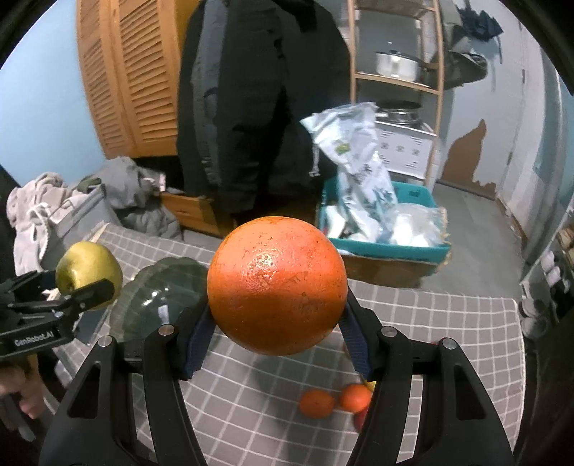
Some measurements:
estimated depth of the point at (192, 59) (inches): 18
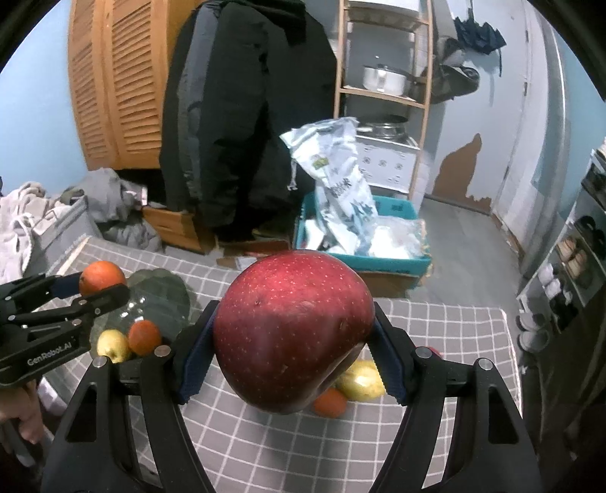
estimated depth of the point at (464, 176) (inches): 51
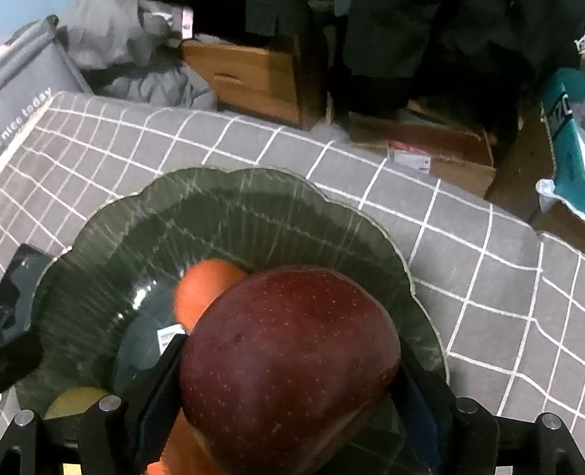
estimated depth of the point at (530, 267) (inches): 6
